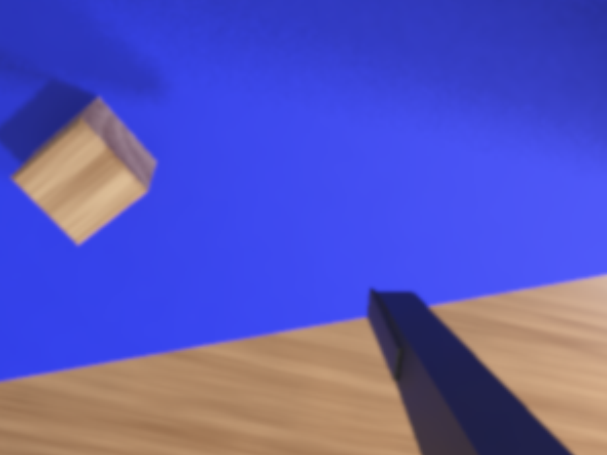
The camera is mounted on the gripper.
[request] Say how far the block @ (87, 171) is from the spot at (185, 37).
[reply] 2.1 inches
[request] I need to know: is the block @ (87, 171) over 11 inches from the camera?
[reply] no
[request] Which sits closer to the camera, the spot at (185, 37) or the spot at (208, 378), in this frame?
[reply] the spot at (185, 37)
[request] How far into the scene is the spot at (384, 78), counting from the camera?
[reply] 7.3 inches
